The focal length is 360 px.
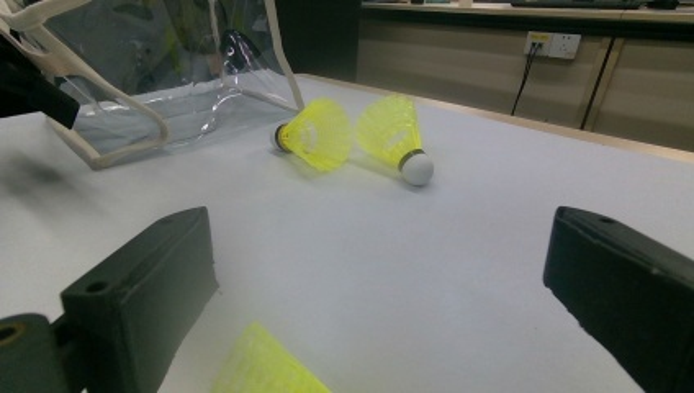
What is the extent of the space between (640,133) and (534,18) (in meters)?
0.558

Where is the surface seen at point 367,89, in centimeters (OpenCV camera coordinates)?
(3.8, -19.6, 65.5)

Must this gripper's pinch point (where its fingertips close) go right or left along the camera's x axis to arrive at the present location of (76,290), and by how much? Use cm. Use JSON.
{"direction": "left", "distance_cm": 5.2}

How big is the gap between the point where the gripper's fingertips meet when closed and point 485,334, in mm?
102

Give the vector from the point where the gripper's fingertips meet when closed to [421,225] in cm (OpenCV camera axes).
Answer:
(4.4, 1.4, 13.8)

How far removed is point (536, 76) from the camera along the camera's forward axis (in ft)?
4.524

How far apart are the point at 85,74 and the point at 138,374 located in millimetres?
294

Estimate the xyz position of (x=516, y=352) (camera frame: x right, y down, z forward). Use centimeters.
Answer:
(7.8, 7.2, 16.3)

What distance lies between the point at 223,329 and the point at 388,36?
5.792 feet

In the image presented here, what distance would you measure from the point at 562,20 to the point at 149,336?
1569 millimetres

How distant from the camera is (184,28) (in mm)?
380

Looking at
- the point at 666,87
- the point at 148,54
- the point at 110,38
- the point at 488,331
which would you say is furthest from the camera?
the point at 666,87

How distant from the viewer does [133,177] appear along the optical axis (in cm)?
31.4

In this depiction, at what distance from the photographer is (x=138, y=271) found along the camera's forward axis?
0.062 m

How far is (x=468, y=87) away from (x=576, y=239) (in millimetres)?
1628

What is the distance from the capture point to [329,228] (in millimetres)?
247

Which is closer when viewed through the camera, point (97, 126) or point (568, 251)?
point (568, 251)

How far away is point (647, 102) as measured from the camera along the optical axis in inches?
47.43

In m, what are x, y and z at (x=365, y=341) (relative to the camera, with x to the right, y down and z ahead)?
(0.009, 0.069, 0.168)

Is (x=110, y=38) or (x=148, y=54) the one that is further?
(x=148, y=54)

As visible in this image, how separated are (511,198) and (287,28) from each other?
1058 mm

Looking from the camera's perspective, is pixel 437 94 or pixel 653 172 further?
pixel 437 94

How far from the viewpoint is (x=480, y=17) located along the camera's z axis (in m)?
1.410

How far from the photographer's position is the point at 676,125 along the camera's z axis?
1183mm

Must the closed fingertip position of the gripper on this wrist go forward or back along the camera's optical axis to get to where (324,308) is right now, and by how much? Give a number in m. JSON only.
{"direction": "forward", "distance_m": 0.074}

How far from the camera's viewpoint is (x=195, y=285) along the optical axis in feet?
0.273

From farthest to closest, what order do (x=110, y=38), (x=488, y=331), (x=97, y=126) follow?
1. (x=97, y=126)
2. (x=110, y=38)
3. (x=488, y=331)
